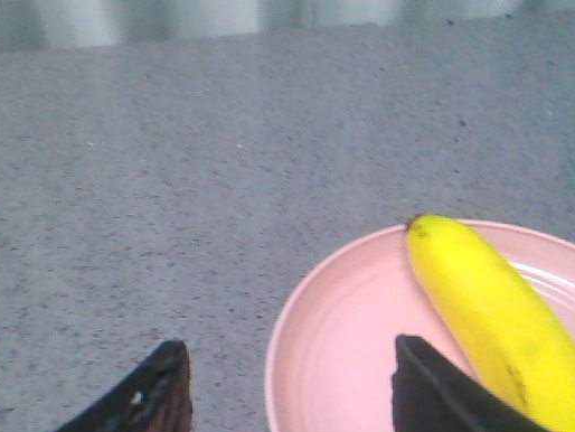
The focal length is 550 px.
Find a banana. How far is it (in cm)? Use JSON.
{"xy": [519, 349], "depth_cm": 23.6}
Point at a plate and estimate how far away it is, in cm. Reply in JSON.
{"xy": [330, 366], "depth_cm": 27.7}
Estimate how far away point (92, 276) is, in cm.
33.0
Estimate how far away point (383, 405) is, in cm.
26.4
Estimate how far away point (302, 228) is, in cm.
35.8
